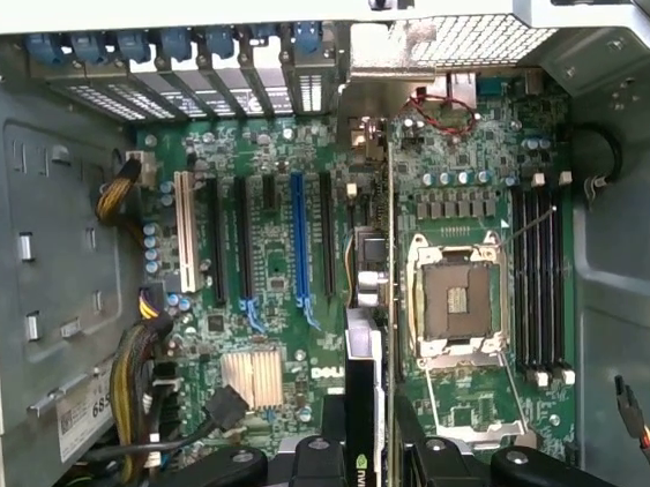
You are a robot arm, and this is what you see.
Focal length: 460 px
Is the separation between the silver processor socket at (x=457, y=298) and the camera under 60 centimetres?
Answer: yes
How far away does pixel (x=320, y=130) sit from the point where this was shot?
Answer: 33.4 centimetres
How much extra depth does pixel (x=531, y=27) have over the gpu at (x=363, y=407)?
Answer: 7.8 centimetres
Estimate the camera's range to pixel (x=575, y=458).
Answer: 34.5 centimetres
